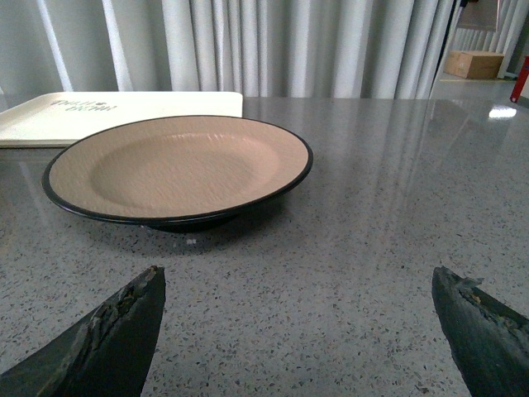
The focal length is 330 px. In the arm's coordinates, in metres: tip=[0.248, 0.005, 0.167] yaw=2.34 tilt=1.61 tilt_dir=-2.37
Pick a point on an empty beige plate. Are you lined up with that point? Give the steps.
Empty beige plate: pixel (178, 165)
Going straight down, the gripper lands: below the picture
Gap right in the picture ≈ -0.097 m
Gap up in the picture ≈ 0.230 m
Picture right, in the arm's axes = (cos(yaw), sin(yaw)) = (cos(2.34), sin(2.34)) = (-0.696, 0.718)
Picture up, in the arm's axes = (-sin(yaw), cos(yaw)) = (-0.718, -0.696)
Move = gap right × picture right + gap up × picture up = -0.097 × (-0.696, 0.718) + 0.230 × (-0.718, -0.696) = (-0.098, -0.230) m
Goal = tip + move = (0.248, 0.005) + (-0.098, -0.230) = (0.150, -0.225) m
Length of the move = √((-0.098)² + (-0.230)²) = 0.250 m
Lined up (within 0.02 m)? 0.250 ≥ 0.02, so no
